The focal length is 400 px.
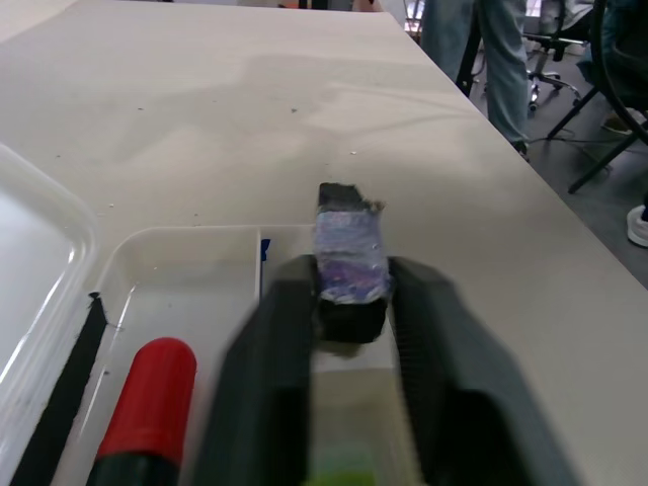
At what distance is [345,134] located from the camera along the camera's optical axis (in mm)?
235

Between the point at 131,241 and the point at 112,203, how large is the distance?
4.9 centimetres

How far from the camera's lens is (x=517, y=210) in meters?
0.19

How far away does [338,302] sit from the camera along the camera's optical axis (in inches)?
3.53

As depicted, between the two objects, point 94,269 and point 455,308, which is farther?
point 94,269

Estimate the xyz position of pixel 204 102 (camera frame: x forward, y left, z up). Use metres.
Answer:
(0.259, 0.078, 0.093)

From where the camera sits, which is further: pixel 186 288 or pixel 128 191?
pixel 128 191

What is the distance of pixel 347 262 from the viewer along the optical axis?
0.10 m

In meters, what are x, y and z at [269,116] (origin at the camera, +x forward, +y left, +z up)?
(0.248, 0.034, 0.080)

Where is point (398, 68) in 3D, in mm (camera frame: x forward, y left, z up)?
(336, -63, 149)

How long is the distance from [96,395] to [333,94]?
0.783 feet

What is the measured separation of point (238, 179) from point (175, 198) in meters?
0.03

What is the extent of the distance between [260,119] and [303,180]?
73 millimetres

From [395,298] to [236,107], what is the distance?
0.21 metres

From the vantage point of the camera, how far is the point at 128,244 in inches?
5.14

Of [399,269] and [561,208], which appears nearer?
[399,269]

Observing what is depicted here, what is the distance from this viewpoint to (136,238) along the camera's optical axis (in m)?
0.13

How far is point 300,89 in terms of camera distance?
285 mm

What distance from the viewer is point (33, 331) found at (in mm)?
106

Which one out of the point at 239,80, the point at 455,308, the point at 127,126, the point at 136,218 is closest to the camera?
the point at 455,308

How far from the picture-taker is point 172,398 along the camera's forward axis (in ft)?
0.31

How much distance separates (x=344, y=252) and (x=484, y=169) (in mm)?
148

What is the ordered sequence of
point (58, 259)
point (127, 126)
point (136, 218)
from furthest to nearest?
point (127, 126) → point (136, 218) → point (58, 259)
